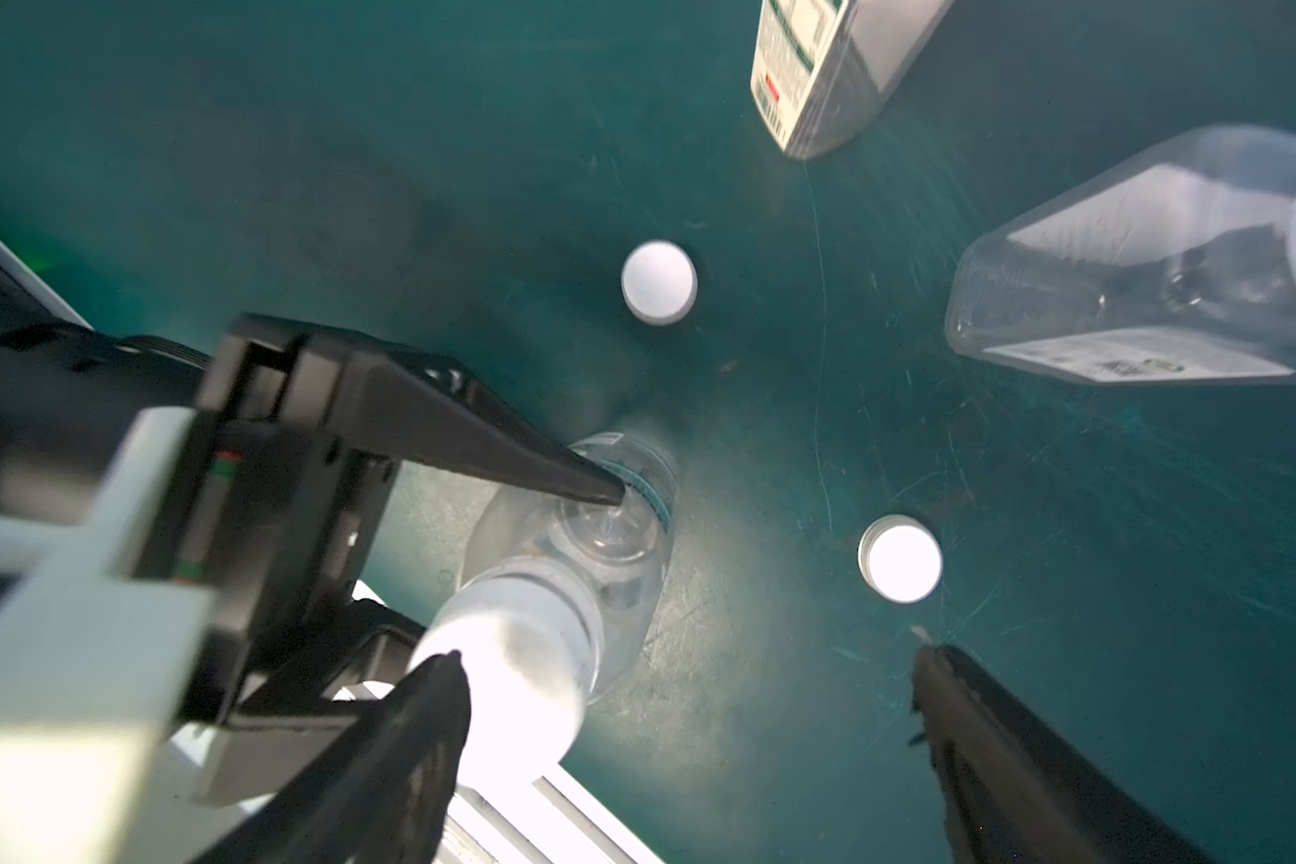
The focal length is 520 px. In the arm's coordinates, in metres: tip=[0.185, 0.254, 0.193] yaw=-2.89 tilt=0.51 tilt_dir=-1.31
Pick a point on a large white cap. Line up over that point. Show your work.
Large white cap: pixel (516, 629)
Going straight down, the gripper lands at: (687, 508)
Gap right in the picture ≈ -0.034 m
Gap up in the picture ≈ 0.007 m (as if seen from straight overhead; perspective puts the point's pixel below the landing spot)
Picture right, in the arm's axes = (cos(yaw), sin(yaw)) = (cos(-2.89), sin(-2.89)) = (-0.969, -0.249)
Picture up, in the arm's axes = (-sin(yaw), cos(yaw)) = (0.249, -0.969)
Move = gap right × picture right + gap up × picture up = -0.034 × (-0.969, -0.249) + 0.007 × (0.249, -0.969) = (0.035, 0.002) m
Target = tip + move = (0.185, 0.254) + (0.035, 0.002) = (0.220, 0.256) m
Distance to move = √(0.035² + 0.002²) = 0.035 m
Lined up already (within 0.02 m)? 0.035 ≥ 0.02, so no
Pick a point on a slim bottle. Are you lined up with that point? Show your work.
Slim bottle: pixel (1227, 262)
Going straight down, the gripper lands at: (687, 508)
Gap right in the picture ≈ 0.156 m
Gap up in the picture ≈ 0.089 m
Picture right, in the arm's axes = (cos(yaw), sin(yaw)) = (cos(-2.89), sin(-2.89)) = (-0.969, -0.249)
Picture up, in the arm's axes = (-sin(yaw), cos(yaw)) = (0.249, -0.969)
Move = gap right × picture right + gap up × picture up = 0.156 × (-0.969, -0.249) + 0.089 × (0.249, -0.969) = (-0.129, -0.125) m
Target = tip + move = (0.185, 0.254) + (-0.129, -0.125) = (0.056, 0.129) m
Distance to move = √((-0.129)² + (-0.125)²) = 0.180 m
Lined up (within 0.02 m)? 0.180 ≥ 0.02, so no
